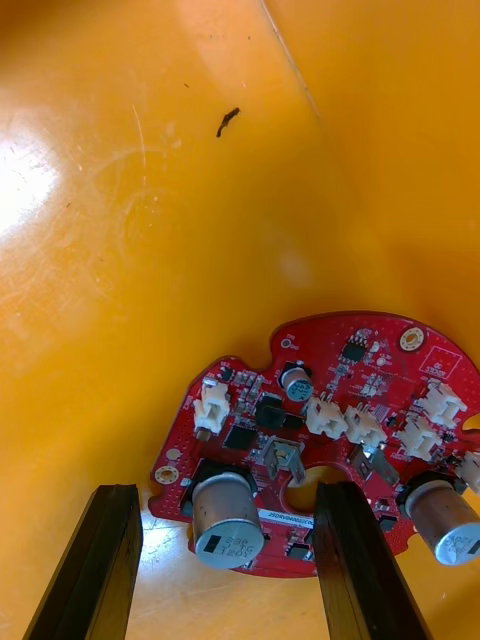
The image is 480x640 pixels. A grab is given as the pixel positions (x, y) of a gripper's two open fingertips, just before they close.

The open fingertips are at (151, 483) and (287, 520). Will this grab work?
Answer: Yes

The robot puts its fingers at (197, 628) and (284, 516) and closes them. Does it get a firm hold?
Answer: No

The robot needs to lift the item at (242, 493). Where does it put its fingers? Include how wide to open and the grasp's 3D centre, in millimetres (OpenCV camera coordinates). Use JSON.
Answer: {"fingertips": [[145, 514], [298, 486]], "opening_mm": 39, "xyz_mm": [-2, 48, 99]}

